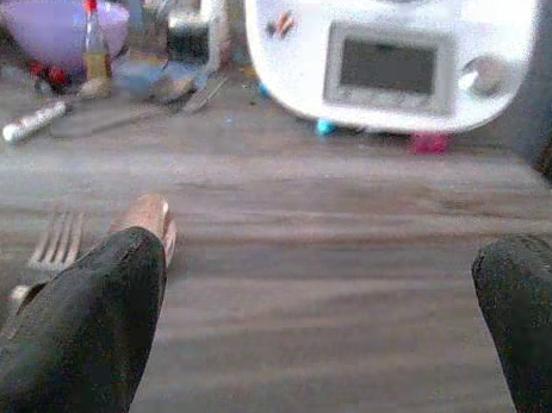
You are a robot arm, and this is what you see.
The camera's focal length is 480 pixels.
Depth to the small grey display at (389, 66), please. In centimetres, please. 45.8 centimetres.
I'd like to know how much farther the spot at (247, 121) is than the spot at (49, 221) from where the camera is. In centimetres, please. 19.2 centimetres.
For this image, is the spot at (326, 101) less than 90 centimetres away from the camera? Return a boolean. True
